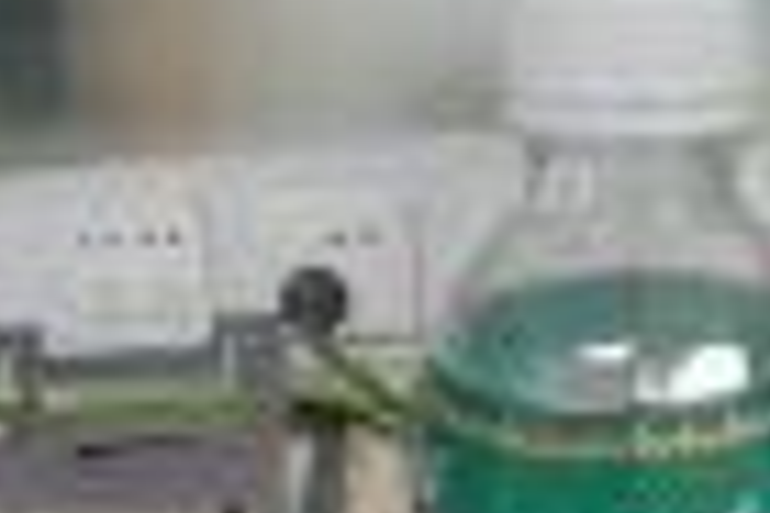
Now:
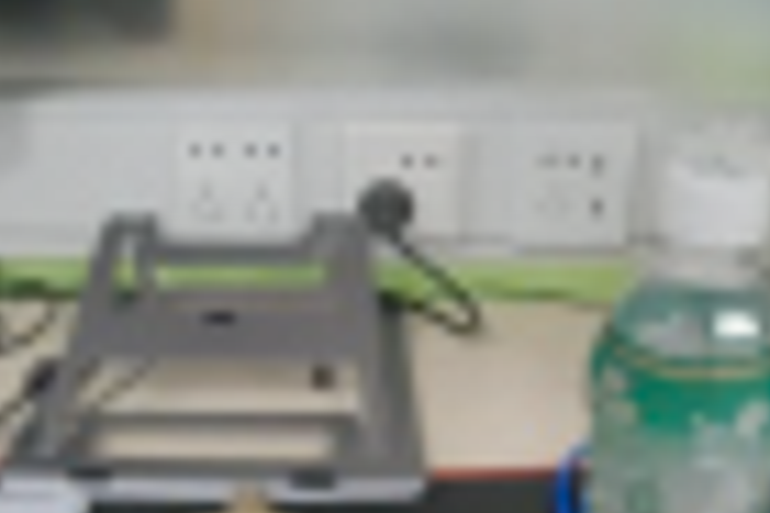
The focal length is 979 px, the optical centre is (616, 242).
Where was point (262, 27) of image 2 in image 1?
[157, 87]
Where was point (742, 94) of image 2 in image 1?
[755, 122]
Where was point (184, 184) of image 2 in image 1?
[79, 282]
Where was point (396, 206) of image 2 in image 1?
[325, 297]
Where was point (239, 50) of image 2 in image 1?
[134, 117]
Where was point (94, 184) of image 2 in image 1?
out of view
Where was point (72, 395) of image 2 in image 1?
out of view
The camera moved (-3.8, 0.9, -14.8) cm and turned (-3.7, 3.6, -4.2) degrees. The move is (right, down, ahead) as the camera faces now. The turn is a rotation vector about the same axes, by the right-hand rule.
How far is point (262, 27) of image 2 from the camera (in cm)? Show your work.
Same point in image 1: (157, 87)
Lens distortion: too large to triangulate
Estimated depth ≈ 62.1 cm
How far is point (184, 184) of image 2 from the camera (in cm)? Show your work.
Same point in image 1: (79, 282)
Lens distortion: too large to triangulate
Estimated depth ≈ 61.2 cm
